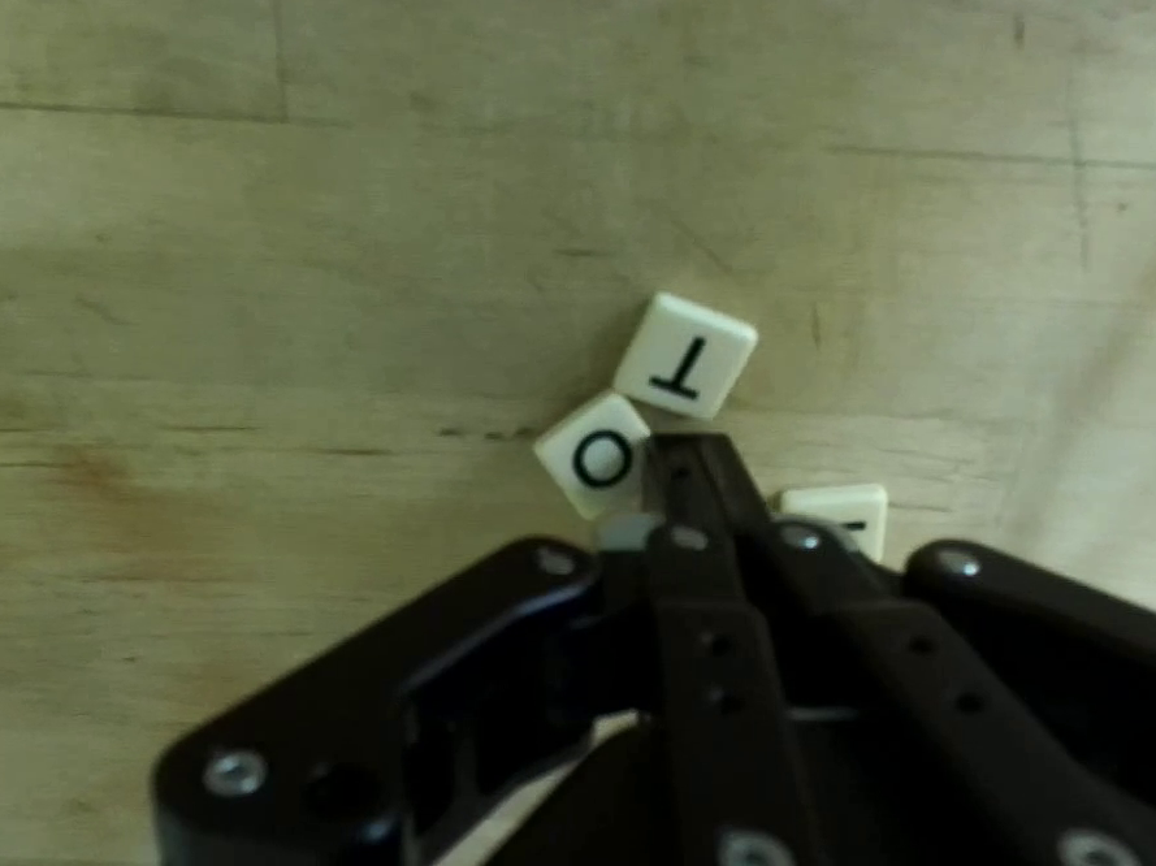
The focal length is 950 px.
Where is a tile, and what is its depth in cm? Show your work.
Position in the image: (692, 343)
Opposite edges: (634, 338), (737, 378)
Apparent span = sqrt((737 - 634)**2 + (378 - 338)**2) = 110 px
Physical span ~ 1.9 cm
Distance from the camera = focal length * physical span / apparent span = 950 * 1.9 / 110 = 16.4 cm
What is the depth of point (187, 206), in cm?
15.2
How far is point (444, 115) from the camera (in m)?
0.144
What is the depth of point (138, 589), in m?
0.193
